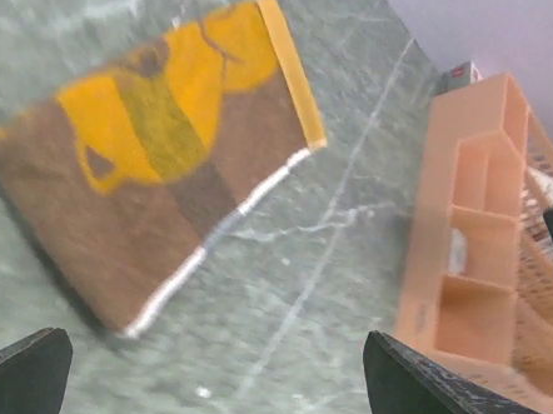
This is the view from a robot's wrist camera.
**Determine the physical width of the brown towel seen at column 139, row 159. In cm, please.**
12.5 cm.

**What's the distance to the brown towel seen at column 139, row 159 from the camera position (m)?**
0.330 m.

